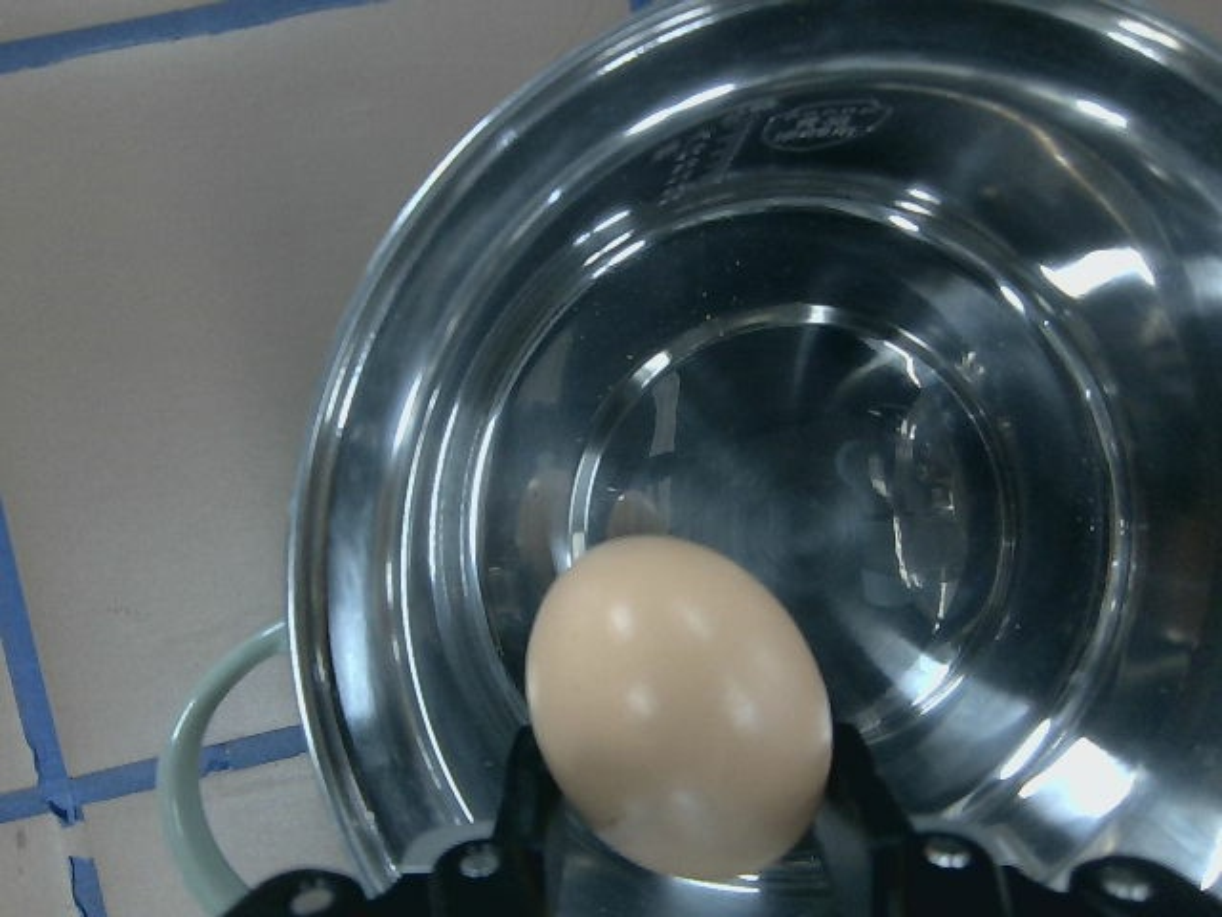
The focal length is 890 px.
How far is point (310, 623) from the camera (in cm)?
16.4
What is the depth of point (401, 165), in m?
0.294
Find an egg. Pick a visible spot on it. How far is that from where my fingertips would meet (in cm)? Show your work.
Where the fingertips would meet: at (684, 779), depth ≈ 16.0 cm
Egg: at (676, 696), depth ≈ 13.6 cm
Forward = object depth - fingertip depth = 13.6 - 16.0 = -2.4 cm
Right of the fingertips ≈ -0.3 cm
Down from the fingertips ≈ -2.1 cm
Total distance = sqrt(forward^2 + right^2 + down^2) = sqrt((-2.4)^2 + (-0.3)^2 + (-2.1)^2) = 3.2 cm
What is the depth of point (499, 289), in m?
0.190
